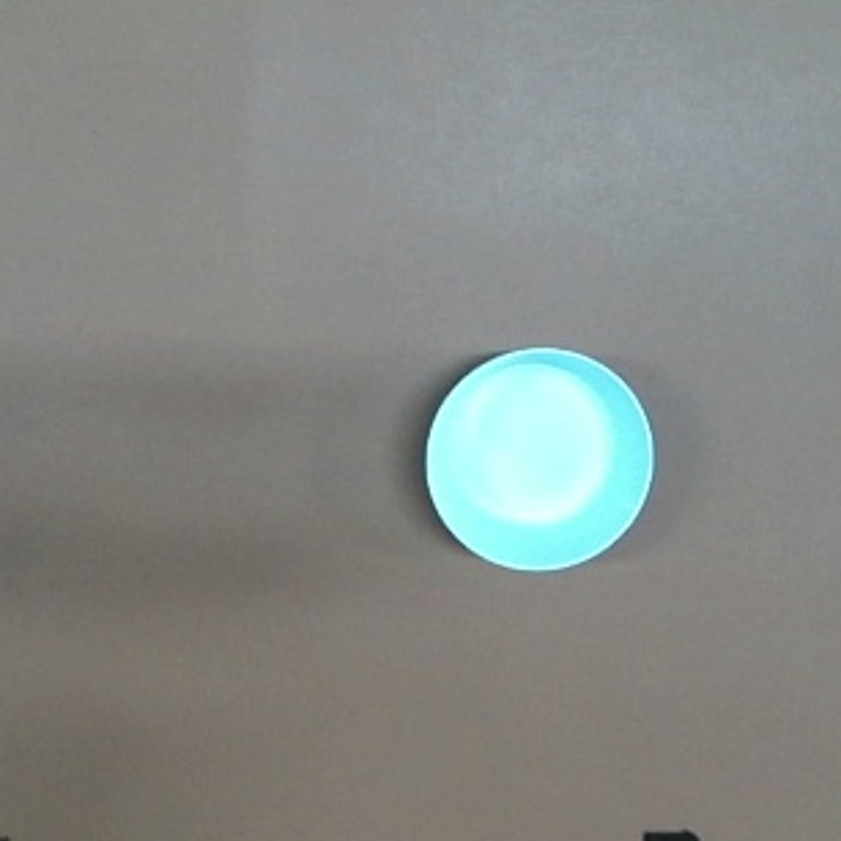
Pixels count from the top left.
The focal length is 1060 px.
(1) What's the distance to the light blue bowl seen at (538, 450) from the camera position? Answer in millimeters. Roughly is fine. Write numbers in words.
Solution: Five hundred eighty-eight millimetres
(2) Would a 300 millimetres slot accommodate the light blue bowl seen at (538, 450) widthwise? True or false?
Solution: True
